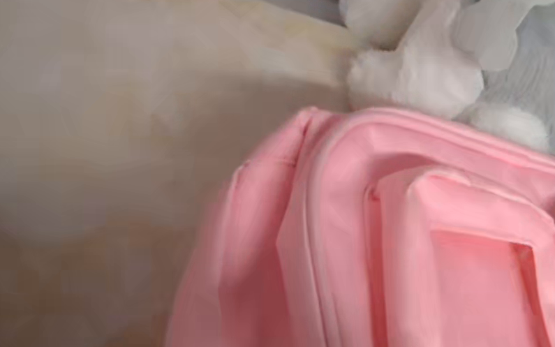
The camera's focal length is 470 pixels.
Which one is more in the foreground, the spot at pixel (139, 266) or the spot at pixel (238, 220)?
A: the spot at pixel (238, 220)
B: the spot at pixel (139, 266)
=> A: the spot at pixel (238, 220)
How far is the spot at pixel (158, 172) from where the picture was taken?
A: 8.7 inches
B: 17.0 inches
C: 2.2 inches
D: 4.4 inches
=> A: 8.7 inches
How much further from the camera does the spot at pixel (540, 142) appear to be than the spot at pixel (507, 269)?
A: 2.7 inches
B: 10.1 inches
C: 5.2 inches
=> A: 2.7 inches
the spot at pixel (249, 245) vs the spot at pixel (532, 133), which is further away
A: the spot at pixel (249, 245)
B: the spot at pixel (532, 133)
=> B: the spot at pixel (532, 133)
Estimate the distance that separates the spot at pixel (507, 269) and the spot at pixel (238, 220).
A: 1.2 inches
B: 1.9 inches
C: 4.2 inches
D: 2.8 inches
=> C: 4.2 inches
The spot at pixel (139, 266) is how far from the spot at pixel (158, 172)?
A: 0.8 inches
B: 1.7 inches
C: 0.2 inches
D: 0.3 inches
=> B: 1.7 inches
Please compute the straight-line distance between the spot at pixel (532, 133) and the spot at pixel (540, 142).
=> 0.4 inches
